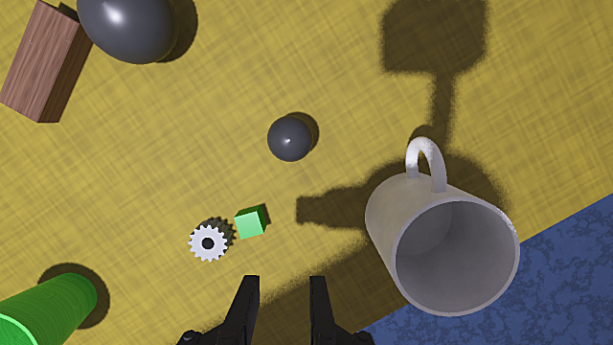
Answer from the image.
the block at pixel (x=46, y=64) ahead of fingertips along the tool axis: 11 cm
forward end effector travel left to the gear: 11 cm
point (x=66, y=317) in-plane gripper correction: left: 20 cm / down: 8 cm
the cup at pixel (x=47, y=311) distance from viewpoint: 24 cm
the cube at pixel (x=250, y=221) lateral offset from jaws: left: 4 cm
